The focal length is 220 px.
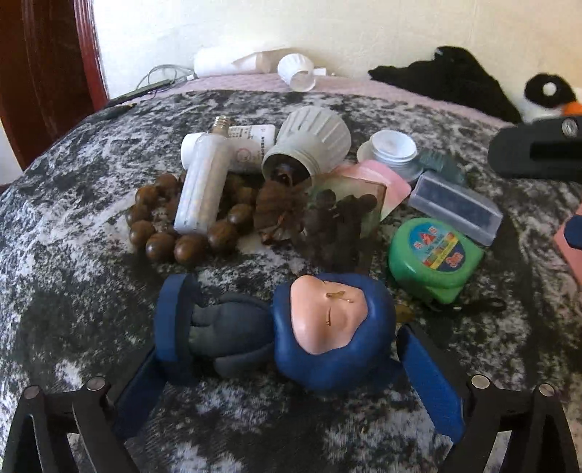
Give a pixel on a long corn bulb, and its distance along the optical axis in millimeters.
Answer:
(203, 189), 151 millimeters

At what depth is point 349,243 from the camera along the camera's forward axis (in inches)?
5.63

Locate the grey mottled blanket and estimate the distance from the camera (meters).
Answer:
(72, 218), 0.168 meters

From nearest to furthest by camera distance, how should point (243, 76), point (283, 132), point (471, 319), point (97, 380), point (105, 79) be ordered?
point (97, 380)
point (471, 319)
point (283, 132)
point (243, 76)
point (105, 79)

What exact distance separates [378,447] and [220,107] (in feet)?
1.261

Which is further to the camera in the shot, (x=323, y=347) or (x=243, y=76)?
(x=243, y=76)

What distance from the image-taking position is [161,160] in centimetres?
22.3

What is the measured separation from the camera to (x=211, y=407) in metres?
0.092

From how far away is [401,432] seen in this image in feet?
0.272

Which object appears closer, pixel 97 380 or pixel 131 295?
pixel 97 380

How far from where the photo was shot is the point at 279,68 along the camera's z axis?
0.366 m

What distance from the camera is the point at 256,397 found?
9.7 cm

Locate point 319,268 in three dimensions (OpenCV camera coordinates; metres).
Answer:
(0.017, 0.014, 0.143)

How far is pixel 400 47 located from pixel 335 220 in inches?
21.70

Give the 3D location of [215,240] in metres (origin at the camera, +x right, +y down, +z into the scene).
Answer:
(-0.041, -0.002, 0.142)

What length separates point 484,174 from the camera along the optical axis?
0.731 ft

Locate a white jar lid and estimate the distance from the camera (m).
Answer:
(393, 145), 0.206 m

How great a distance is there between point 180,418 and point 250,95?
402 millimetres

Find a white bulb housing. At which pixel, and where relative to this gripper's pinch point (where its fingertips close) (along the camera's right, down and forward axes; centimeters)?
[312,142], offset (1.7, -10.5, 3.9)

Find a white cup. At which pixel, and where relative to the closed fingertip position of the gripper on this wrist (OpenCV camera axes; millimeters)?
(296, 72), offset (12, -300, 208)

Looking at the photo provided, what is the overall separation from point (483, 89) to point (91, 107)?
1.204 meters

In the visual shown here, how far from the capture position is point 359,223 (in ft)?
0.488
